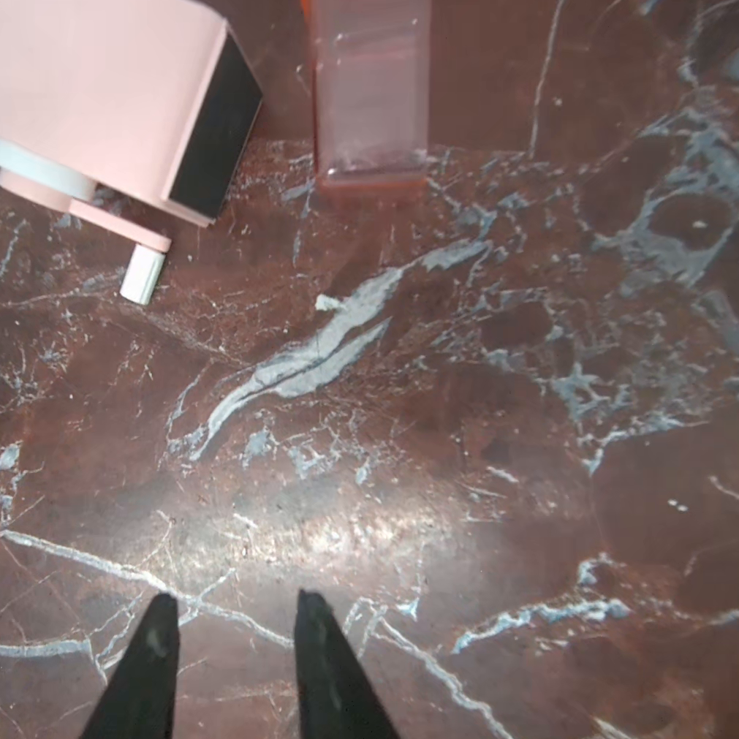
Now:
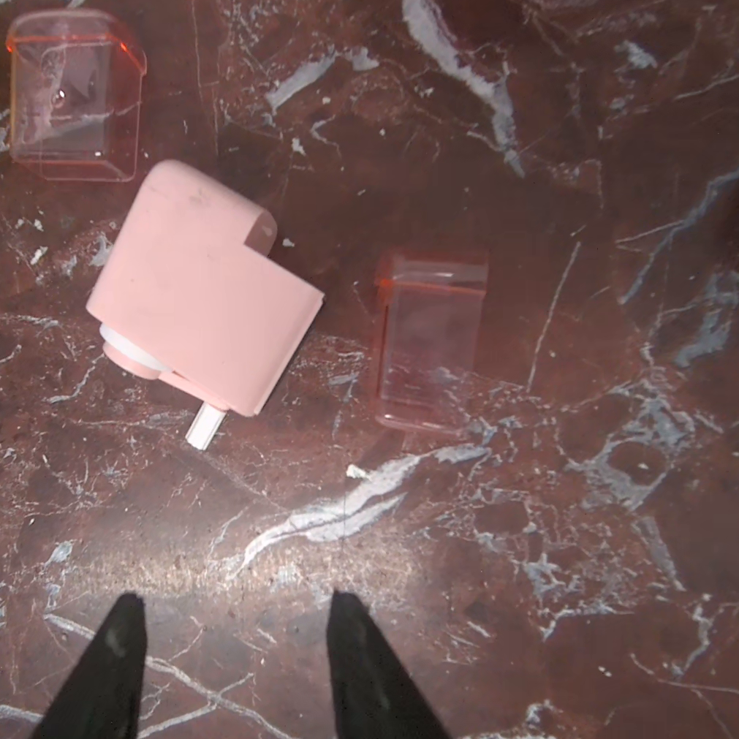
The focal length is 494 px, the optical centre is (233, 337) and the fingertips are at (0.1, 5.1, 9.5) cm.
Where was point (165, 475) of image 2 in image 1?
[108, 348]
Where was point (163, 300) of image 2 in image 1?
[38, 76]
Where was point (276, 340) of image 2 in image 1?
[174, 85]
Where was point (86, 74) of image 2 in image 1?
out of view
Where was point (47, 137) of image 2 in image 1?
out of view
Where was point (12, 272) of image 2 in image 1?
out of view
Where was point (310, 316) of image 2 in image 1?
[214, 54]
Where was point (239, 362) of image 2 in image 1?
[135, 131]
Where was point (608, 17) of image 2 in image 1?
out of view
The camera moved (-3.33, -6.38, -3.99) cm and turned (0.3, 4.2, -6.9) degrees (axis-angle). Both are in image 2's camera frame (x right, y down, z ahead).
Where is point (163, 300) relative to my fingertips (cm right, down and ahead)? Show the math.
Same point in image 1: (38, 76)
Lens distortion: small
Without the rotation = (38, 76) rotated by (-0.3, -4.2, 6.9) degrees = (30, 47)
Parallax in y = 47 − 300 = -253 px
Pixels from centre = 47 − 337 = -290 px
Depth = (focal length × move down − pixels from centre × move ahead) ÷ parallax = (494 × (-6.38) − (-290) × (-3.99)) ÷ (-253) = (-3151.72 − 1157.1) ÷ (-253) = -4308.82 ÷ (-253) = 17.0 cm
Right of the camera = (x − centre x) × depth ÷ focal length = (163 − 233) × 17.0 ÷ 494 = -2.4 cm
Down from the camera = (y − centre y) × depth ÷ focal length = (300 − 337) × 17.0 ÷ 494 = -1.3 cm
From the fingertips = (right, down, depth) − fingertips = (-2.4, -1.3, 17.0) − (0.1, 5.1, 9.5) = (-2.5, -6.4, 7.5) cm
Between the fingers? no
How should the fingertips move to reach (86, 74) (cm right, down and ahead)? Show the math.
Same point in image 1: out of view, so can't triangulate
Depth ≈ 20.9 cm
Right of the camera ≈ -6.2 cm
Down from the camera ≈ -10.4 cm
From the fingertips = (right, down, depth) − fingertips = (-6.2, -10.4, 20.9) − (0.1, 5.1, 9.5) = (-6.3, -15.5, 11.4) cm
Between the fingers? no
